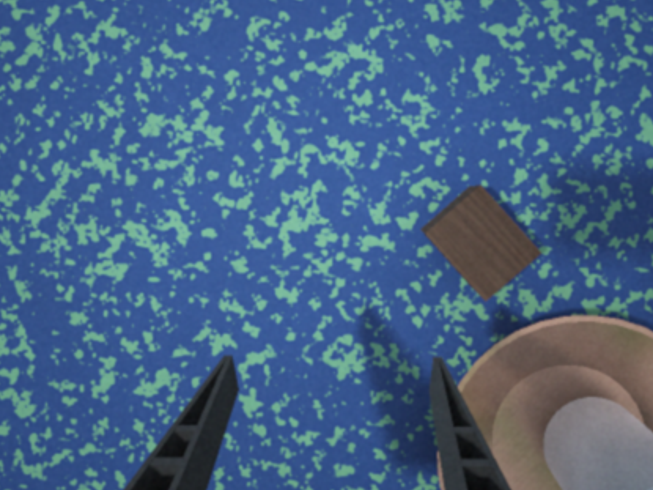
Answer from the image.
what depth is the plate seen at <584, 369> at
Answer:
21.4 cm
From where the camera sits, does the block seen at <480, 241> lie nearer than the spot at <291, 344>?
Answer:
Yep
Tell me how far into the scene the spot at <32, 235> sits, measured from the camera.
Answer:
25.8 cm
